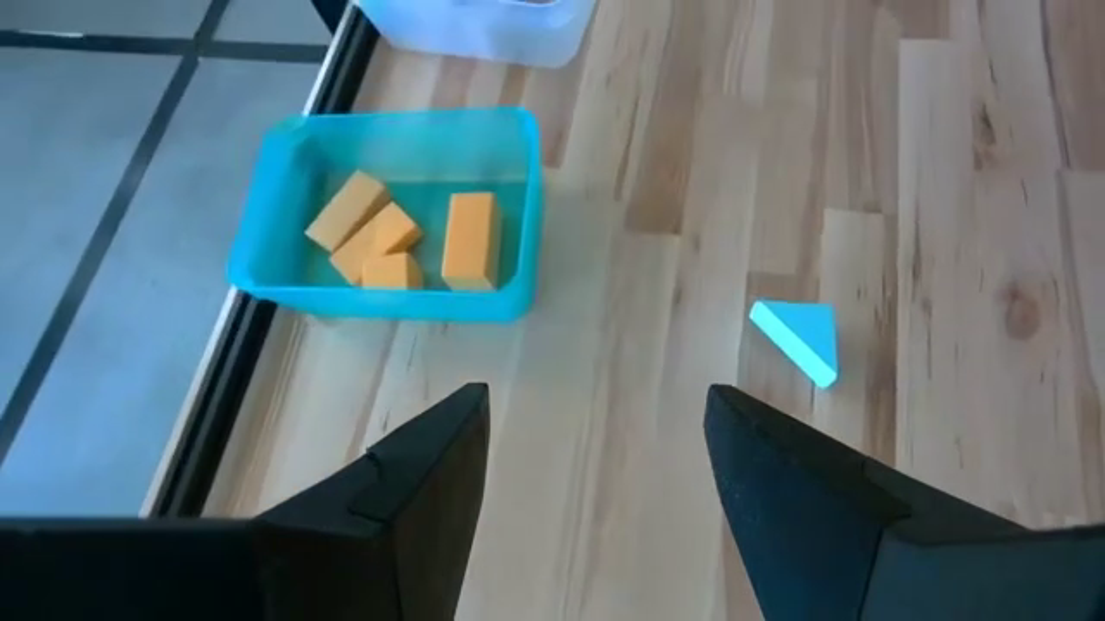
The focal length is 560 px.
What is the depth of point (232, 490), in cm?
35.9
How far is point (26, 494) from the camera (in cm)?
133.8
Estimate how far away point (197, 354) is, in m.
1.390
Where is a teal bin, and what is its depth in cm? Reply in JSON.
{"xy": [442, 152], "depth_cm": 39.1}
